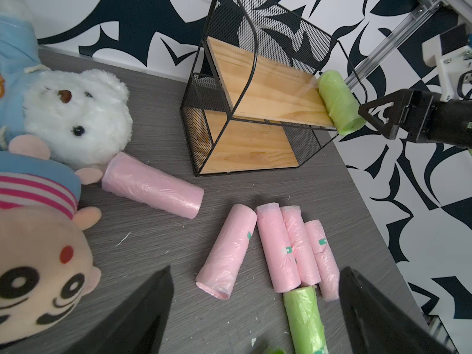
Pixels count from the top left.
Would it be a mistake to describe the pink roll at (132, 180) as being to the left of the plush doll at (29, 270) in this photo?
yes
If a person looks straight into the lens, is the pink roll at (132, 180) on their left side relative to the plush doll at (29, 270)?
yes
When rendering a z-buffer whose values increase with distance from the camera, which has the smaller value, the plush doll at (29, 270) or the pink roll at (132, 180)?
the plush doll
If the plush doll at (29, 270) and the pink roll at (132, 180) were towed in a line straight toward the camera, would the plush doll at (29, 270) be in front?
yes
